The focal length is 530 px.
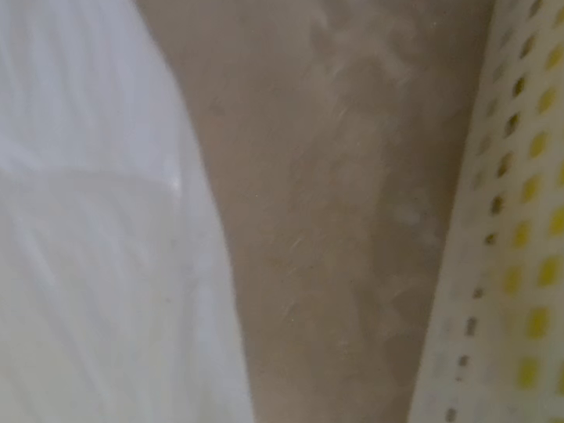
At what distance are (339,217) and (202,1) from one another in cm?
8.2

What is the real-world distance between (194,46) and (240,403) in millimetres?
111

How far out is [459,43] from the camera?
0.739ft

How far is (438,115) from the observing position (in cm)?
21.7

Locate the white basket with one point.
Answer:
(524, 410)

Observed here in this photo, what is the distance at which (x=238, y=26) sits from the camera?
0.192 meters

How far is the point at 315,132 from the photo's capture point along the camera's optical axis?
0.648ft

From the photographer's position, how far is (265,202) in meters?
0.186

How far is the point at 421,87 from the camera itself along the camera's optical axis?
0.216 meters

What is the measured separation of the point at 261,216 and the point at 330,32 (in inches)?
2.56

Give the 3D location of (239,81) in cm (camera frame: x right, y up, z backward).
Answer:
(-1.6, 4.0, -18.9)

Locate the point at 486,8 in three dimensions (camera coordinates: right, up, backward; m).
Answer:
(0.067, 0.065, -0.231)

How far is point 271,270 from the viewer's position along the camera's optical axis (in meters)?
0.183

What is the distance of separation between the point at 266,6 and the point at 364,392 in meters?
0.127

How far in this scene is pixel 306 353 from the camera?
183mm
